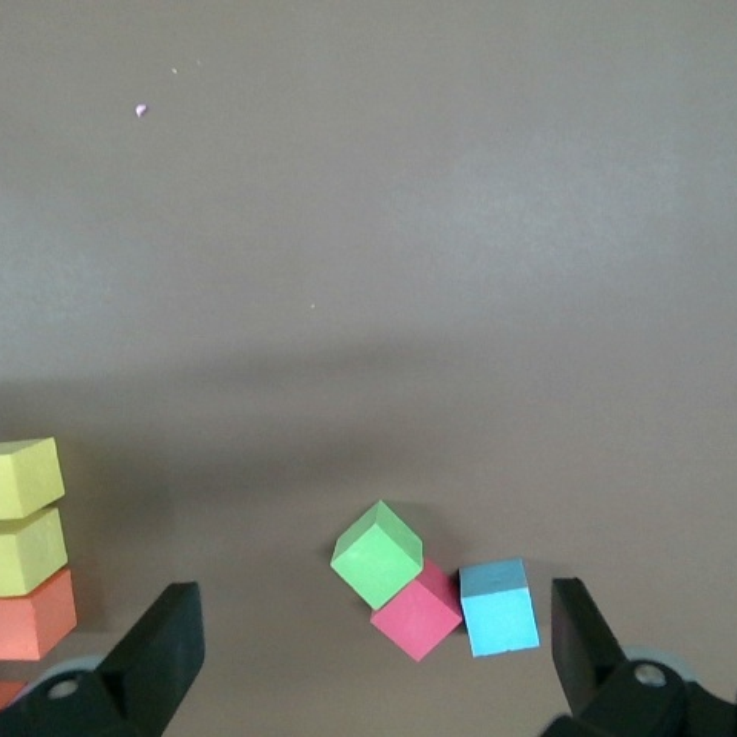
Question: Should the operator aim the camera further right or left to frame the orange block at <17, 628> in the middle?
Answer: left

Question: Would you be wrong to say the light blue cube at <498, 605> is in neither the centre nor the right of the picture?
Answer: yes

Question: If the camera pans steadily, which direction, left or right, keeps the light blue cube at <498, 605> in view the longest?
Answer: right

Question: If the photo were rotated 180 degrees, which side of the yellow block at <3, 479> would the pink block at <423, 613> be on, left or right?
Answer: left

